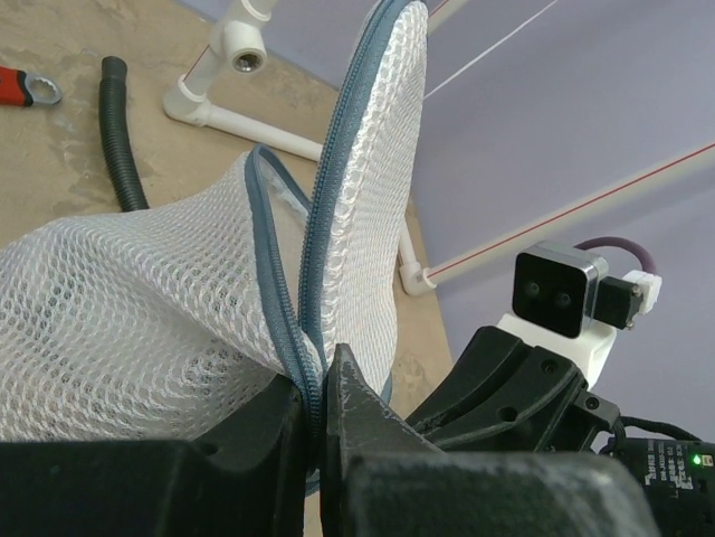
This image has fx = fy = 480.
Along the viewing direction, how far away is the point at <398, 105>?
It's 12.1 centimeters away.
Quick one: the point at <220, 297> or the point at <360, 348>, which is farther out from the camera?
That would be the point at <360, 348>.
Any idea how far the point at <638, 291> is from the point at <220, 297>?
Roughly 20.3 centimeters in a straight line.
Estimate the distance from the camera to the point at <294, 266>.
The point at <294, 266> sits about 12.1 centimeters away.
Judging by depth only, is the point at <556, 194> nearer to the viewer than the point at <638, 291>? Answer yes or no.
no
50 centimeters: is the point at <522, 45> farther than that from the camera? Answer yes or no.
yes
